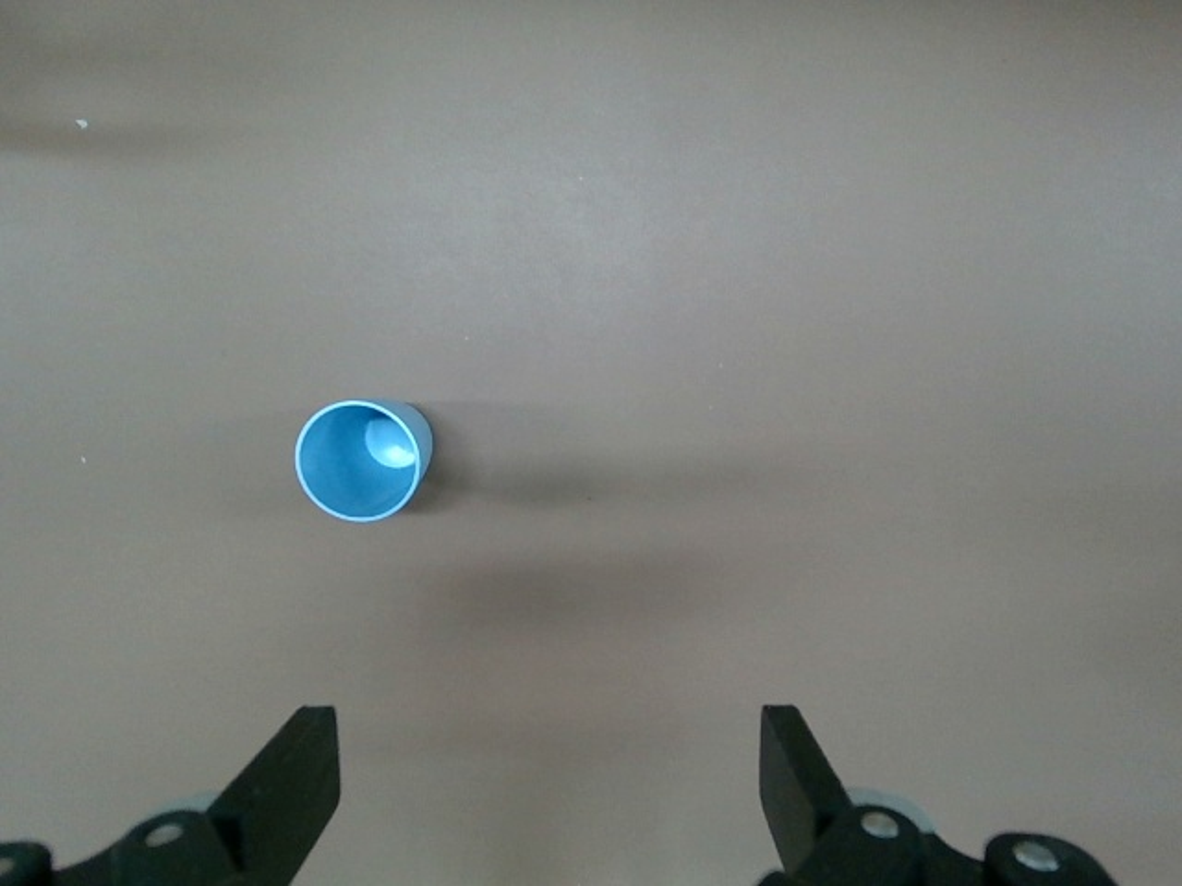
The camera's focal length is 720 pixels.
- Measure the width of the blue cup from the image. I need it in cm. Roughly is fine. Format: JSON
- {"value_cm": 9}
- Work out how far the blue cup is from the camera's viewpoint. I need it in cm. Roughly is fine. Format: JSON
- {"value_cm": 54}
